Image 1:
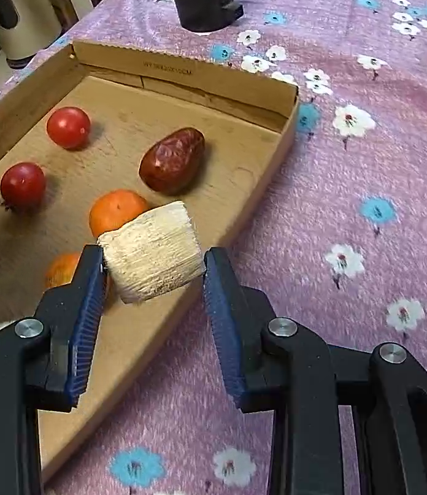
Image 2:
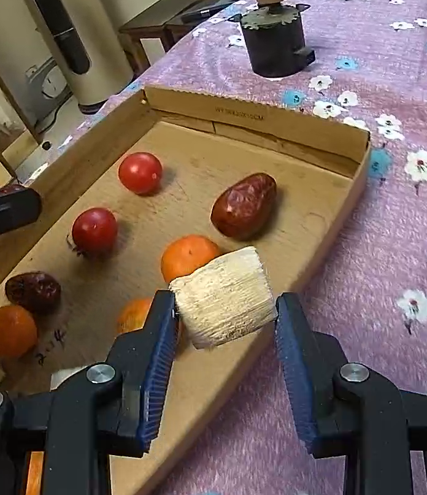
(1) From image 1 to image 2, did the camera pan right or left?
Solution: left
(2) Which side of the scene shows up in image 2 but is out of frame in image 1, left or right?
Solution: left
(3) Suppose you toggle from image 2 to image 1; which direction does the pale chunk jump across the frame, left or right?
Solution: left
